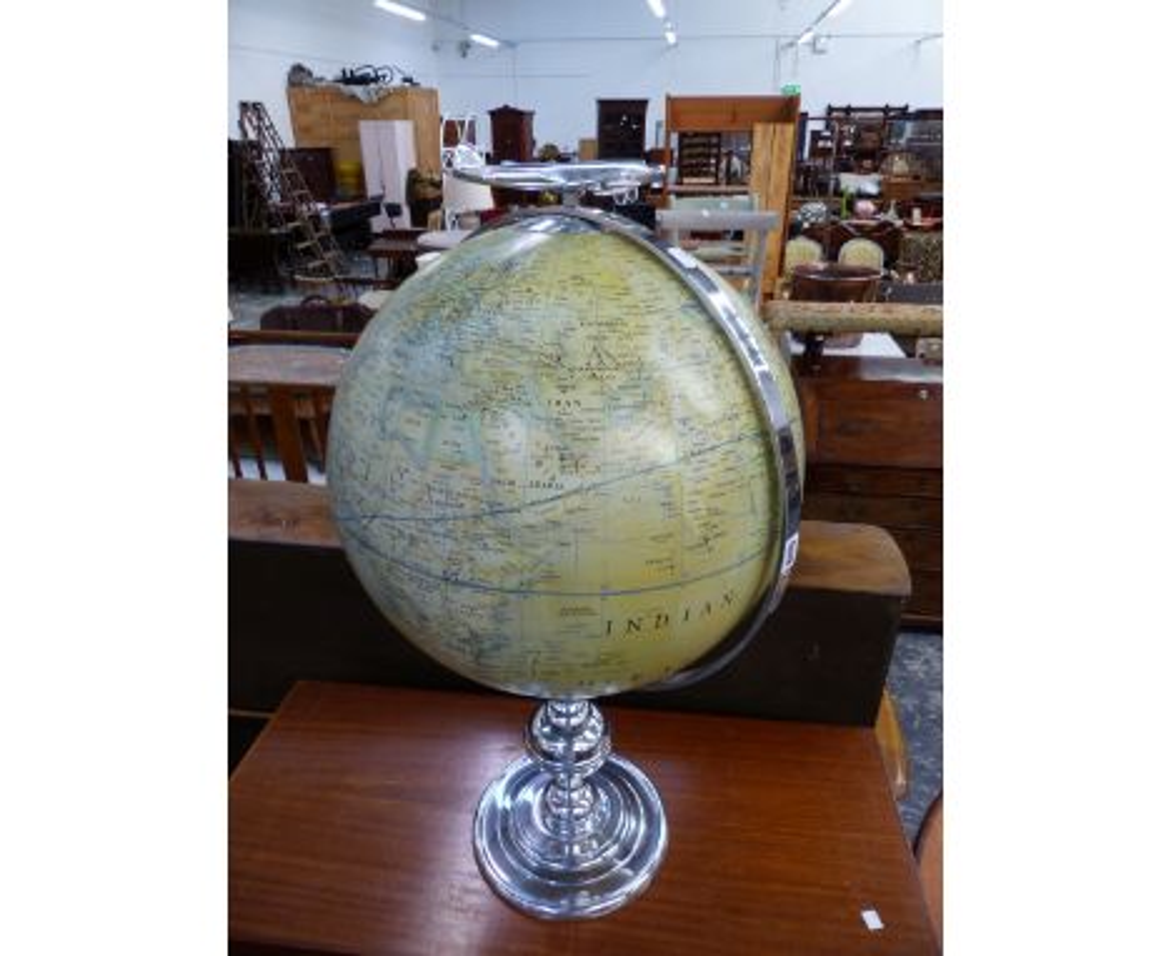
I'd like to know the distance between the chrome meridian ring at (754, 376) and the silver globe stand at (569, 819). Round it. Reply in plain English. The distance from the chrome meridian ring at (754, 376) to the silver globe stand at (569, 819) is 59 cm.
The silver globe stand is how far from the camera? Round it. Reply in plain English. The estimated depth of the silver globe stand from the camera is 121 cm.
What's the depth to the terrestrial globe at (569, 509)? Round it. Reply in plain English. Measured from the camera, the terrestrial globe at (569, 509) is 87 cm away.
If I'm looking through this camera, how far away is the chrome meridian ring? Round it. Reply in plain English. Seen from the camera, the chrome meridian ring lies at a depth of 92 cm.
what depth is pixel (426, 514) at
Round it. Reply in plain English. In camera coordinates, pixel (426, 514) has a depth of 90 cm.
Who's farther from the camera here, pixel (861, 669) or pixel (531, 439)? Reply in plain English. Comparing pixel (531, 439) and pixel (861, 669), the more distant object is pixel (861, 669).
